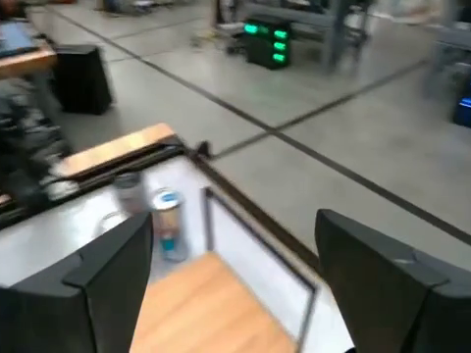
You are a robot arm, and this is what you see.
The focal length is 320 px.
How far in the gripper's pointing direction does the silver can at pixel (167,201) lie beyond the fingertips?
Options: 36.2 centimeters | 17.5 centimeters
36.2 centimeters
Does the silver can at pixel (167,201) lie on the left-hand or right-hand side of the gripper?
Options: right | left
left
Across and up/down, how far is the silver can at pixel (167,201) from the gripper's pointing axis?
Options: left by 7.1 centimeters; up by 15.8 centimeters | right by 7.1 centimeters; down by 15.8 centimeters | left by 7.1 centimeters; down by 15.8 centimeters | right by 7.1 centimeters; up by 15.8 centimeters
left by 7.1 centimeters; down by 15.8 centimeters
